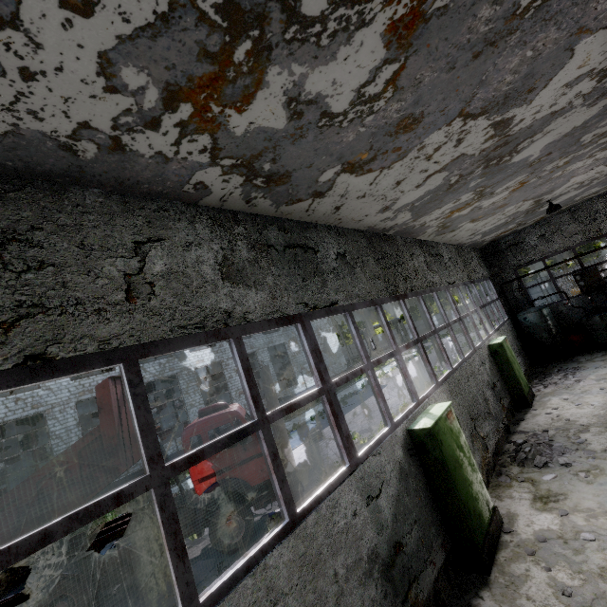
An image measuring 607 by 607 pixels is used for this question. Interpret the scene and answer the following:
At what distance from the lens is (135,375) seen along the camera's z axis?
2979mm

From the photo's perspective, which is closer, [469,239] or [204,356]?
[469,239]

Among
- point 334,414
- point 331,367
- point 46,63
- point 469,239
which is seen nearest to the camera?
point 46,63

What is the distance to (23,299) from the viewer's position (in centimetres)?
256

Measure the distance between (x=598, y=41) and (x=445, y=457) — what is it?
6.46 meters

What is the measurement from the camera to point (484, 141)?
540 cm

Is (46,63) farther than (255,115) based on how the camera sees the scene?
No

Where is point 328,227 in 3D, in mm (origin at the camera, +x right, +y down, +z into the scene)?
(543, -1650, 6559)

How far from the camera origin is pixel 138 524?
28.9 ft

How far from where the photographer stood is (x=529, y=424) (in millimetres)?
9734

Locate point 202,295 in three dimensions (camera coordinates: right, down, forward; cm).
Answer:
(-126, -10, 378)

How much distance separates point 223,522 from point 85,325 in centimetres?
840

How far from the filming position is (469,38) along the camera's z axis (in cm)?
313

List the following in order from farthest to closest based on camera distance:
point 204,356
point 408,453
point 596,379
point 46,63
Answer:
point 204,356
point 596,379
point 408,453
point 46,63

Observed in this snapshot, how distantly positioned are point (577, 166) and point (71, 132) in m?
12.0

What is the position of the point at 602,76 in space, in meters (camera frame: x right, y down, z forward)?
(4.62, -3.51, 4.69)

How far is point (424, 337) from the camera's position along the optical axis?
802 cm

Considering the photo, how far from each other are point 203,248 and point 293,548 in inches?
148

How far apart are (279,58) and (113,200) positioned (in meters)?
2.31

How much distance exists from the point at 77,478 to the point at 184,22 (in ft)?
33.9

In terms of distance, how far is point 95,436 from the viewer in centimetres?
841

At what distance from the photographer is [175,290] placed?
11.7 feet

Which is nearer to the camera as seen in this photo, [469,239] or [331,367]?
[469,239]
